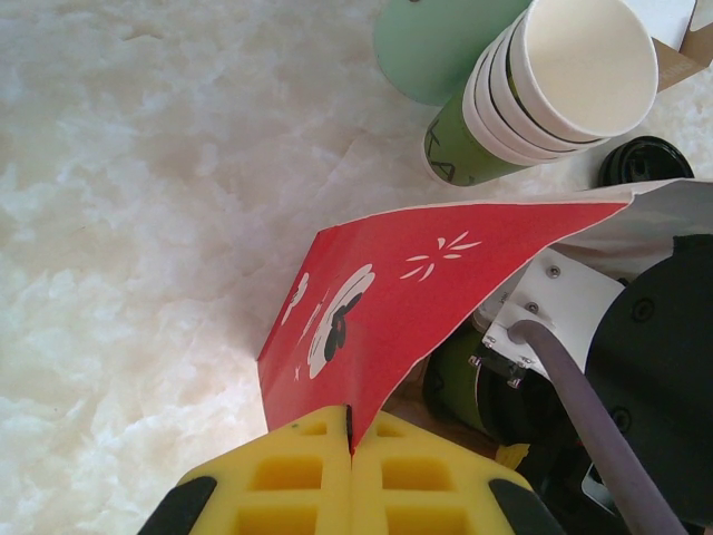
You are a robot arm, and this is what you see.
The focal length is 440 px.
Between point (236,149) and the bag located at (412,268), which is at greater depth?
point (236,149)

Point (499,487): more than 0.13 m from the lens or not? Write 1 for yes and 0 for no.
0

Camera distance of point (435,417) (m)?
0.314 m

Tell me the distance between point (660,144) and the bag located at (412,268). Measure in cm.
41.0 cm

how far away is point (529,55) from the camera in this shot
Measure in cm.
22.2 cm

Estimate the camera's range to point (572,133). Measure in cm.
23.1 cm

